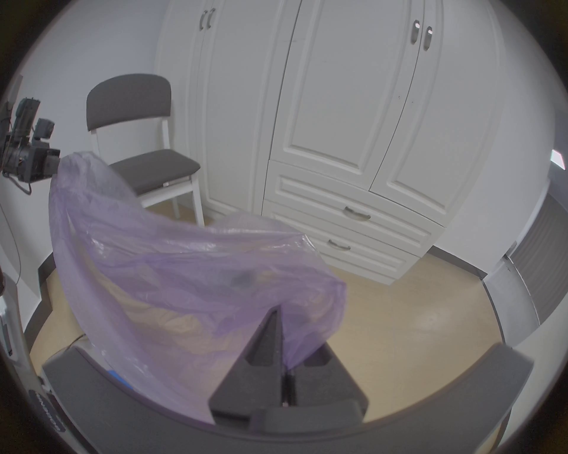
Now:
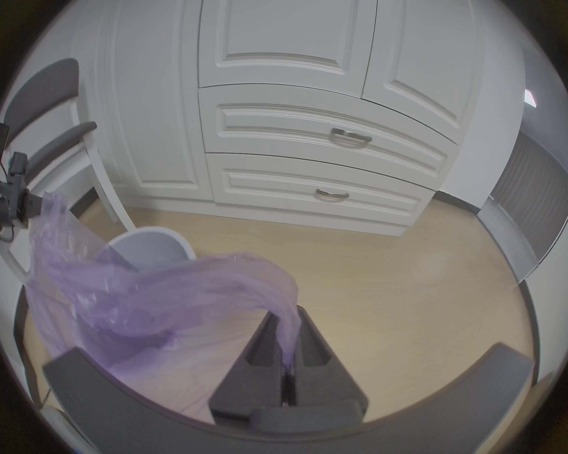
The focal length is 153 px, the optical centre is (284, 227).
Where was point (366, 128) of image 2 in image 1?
[368, 209]
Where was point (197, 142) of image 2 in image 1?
[259, 191]
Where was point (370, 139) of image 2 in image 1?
[369, 217]
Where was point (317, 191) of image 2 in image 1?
[329, 240]
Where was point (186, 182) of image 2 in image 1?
[243, 211]
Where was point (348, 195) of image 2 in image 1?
[350, 248]
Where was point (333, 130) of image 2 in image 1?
[345, 208]
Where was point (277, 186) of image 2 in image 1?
[304, 231]
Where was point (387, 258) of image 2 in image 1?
[370, 298]
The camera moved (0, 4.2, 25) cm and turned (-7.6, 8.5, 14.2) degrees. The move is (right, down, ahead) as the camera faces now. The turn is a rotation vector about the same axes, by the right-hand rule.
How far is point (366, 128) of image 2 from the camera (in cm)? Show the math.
Match in image 1: (368, 209)
Lens distortion: too large to triangulate
Depth by eye ≈ 32.0 cm
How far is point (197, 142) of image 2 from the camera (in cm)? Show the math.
Match in image 1: (259, 191)
Lens distortion: too large to triangulate
Depth by eye ≈ 37.0 cm
